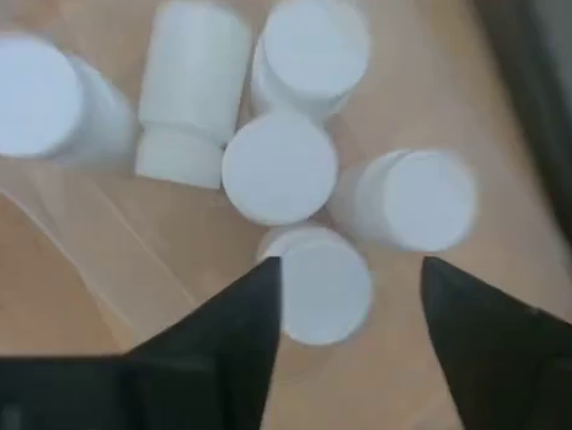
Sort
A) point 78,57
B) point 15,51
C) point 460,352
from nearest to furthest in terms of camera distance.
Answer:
point 460,352, point 15,51, point 78,57

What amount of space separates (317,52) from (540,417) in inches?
4.53

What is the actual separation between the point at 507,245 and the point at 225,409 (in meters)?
0.208

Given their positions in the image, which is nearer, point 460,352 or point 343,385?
point 460,352

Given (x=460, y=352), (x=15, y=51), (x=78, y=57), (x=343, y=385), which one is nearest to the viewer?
(x=460, y=352)

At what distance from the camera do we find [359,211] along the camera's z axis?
156 mm

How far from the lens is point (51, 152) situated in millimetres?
127

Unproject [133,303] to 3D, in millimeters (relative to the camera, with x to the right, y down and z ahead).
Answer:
(-75, 44, 201)

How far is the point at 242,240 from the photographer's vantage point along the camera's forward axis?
0.204m

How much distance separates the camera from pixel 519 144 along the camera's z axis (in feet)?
0.715

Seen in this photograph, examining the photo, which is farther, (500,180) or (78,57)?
(500,180)

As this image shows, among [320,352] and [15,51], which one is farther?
[320,352]

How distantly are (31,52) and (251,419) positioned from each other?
0.393ft

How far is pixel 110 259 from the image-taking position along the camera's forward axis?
0.651ft

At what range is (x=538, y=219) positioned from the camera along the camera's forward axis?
22.2 centimetres

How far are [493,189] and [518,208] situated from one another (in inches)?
0.77

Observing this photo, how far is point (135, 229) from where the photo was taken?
19.9cm

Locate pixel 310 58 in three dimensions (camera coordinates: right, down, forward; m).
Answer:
(0.008, -0.051, 0.131)

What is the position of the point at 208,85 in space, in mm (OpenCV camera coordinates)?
(-31, -52, 162)

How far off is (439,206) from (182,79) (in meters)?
0.109

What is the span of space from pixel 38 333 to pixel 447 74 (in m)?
0.245

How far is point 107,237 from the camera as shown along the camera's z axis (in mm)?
198

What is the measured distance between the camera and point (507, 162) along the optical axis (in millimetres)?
218
